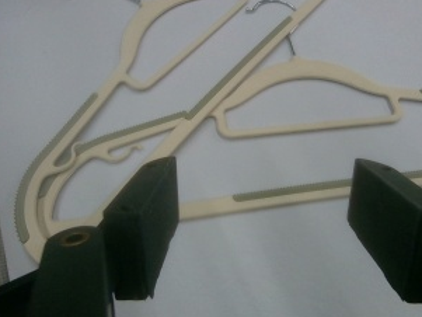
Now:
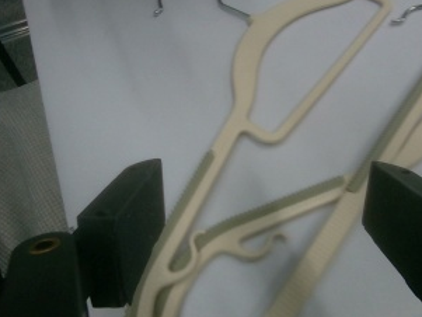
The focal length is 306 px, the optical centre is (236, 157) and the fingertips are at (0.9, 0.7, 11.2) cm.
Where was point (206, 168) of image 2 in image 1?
[90, 104]
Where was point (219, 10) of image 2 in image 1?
out of view
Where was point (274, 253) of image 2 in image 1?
[130, 158]
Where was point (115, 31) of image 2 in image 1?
[37, 9]
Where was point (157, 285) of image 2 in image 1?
[44, 174]
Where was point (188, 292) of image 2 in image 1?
[67, 181]
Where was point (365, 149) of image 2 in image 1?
[204, 94]
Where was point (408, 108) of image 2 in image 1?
[241, 68]
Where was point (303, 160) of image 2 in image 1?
[161, 101]
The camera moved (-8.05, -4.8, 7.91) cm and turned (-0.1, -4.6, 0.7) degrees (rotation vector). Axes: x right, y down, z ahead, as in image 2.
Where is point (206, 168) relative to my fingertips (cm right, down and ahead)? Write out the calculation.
Same point in image 1: (90, 104)
Lens distortion: small
Corrected for the turn = (90, 104) rotated by (0.1, 4.6, -0.7) degrees = (118, 107)
Shift in x = 118 - 206 = -88 px
Pixels from centre = 118 - 236 = -118 px
Depth = (focal length * move right - pixels from centre * move ahead) / shift = (306 * (-8.05) - (-118) * 7.91) / (-88) = (-2463.3 - (-933.38)) / (-88) = -1529.92 / (-88) = 17.4 cm
Right of the camera = (x - centre x) * depth / focal length = (206 - 236) * 17.4 / 306 = -1.7 cm
Down from the camera = (y - centre y) * depth / focal length = (168 - 157) * 17.4 / 306 = 0.6 cm
Offset = (right, down, depth) - fingertips = (-1.7, 0.6, 17.4) - (0.9, 0.7, 11.2) = (-2.6, -0.1, 6.2) cm
Between the fingers? no
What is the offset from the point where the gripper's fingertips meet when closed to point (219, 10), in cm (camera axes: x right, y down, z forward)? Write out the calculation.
Same point in image 1: out of view, so can't triangulate
Depth: about 22.9 cm
Right of the camera = (x - centre x) * depth / focal length = (219 - 236) * 22.9 / 306 = -1.3 cm
Down from the camera = (y - centre y) * depth / focal length = (10 - 157) * 22.9 / 306 = -11.0 cm
Offset = (right, down, depth) - fingertips = (-1.3, -11.0, 22.9) - (0.9, 0.7, 11.2) = (-2.2, -11.7, 11.7) cm
Between the fingers? no
